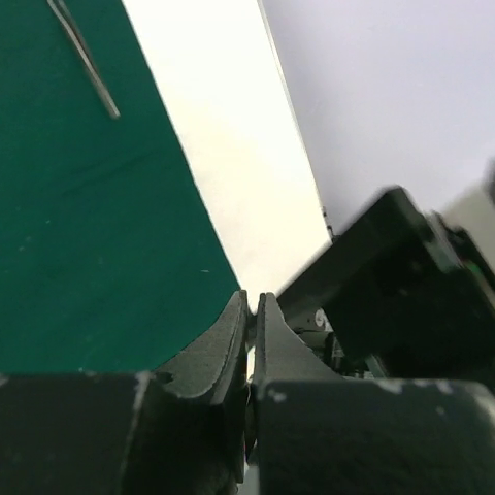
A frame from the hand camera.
From the hand's current position, the green cloth @ x=85, y=260 is to the left.
For the fingertips to be even with the green cloth @ x=85, y=260, the arm must advance 5.6 inches.
